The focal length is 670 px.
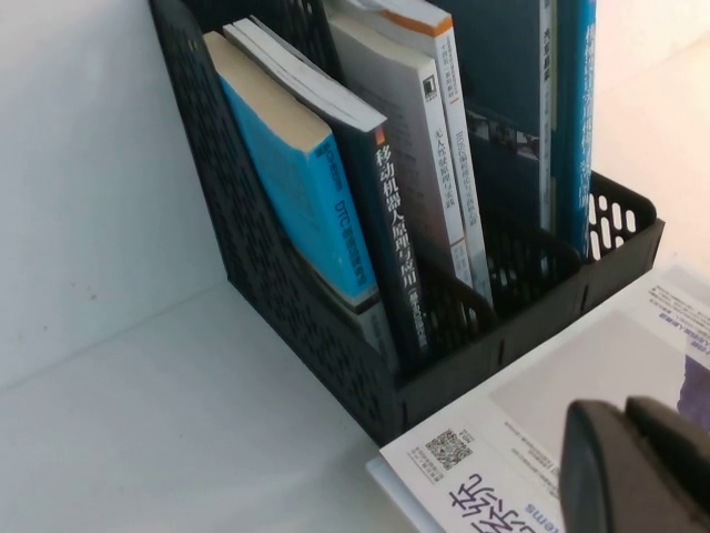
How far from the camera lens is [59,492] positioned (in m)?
0.445

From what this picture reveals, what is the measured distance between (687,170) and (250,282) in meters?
0.385

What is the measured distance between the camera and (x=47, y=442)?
0.477m

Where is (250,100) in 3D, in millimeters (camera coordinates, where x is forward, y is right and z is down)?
(371, -55, -96)

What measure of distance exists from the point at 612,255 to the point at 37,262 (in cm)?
42.0

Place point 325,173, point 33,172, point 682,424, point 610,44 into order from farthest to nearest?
point 610,44, point 33,172, point 325,173, point 682,424

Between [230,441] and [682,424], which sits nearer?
[682,424]

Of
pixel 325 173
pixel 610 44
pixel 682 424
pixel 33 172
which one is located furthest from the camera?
pixel 610 44

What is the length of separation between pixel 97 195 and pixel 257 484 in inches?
9.98

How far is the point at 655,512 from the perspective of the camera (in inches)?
2.98

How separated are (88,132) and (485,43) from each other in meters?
0.288

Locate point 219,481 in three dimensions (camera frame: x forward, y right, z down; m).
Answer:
(0.440, -0.086, 0.135)

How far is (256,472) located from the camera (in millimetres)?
441

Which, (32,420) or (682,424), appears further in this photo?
(32,420)

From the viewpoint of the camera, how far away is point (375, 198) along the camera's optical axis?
0.348 metres

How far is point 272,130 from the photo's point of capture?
35.0 cm

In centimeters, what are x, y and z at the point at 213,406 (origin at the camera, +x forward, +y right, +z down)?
(48.5, -9.9, 9.5)

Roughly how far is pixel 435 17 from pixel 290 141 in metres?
0.100

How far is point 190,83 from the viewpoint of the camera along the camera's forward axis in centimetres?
44.5

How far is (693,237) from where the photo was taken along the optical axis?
0.524 metres

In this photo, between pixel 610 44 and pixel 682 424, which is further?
pixel 610 44

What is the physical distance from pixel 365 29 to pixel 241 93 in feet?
0.276

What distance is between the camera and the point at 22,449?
474 millimetres
